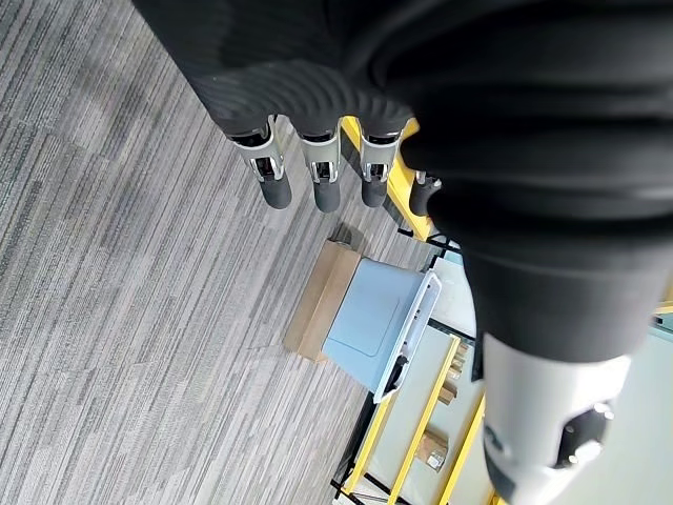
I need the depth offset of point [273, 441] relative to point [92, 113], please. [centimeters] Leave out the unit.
78.9
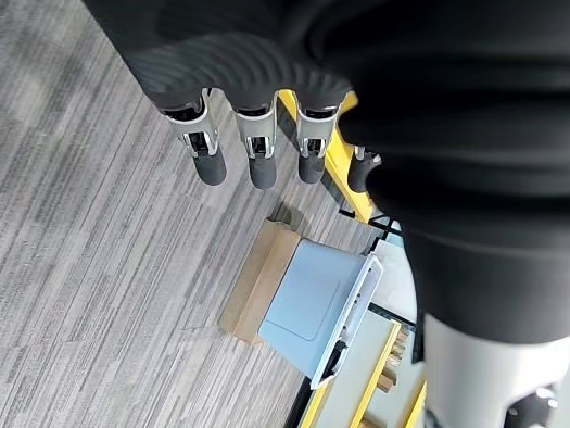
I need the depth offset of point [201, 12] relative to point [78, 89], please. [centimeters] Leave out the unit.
-47.1
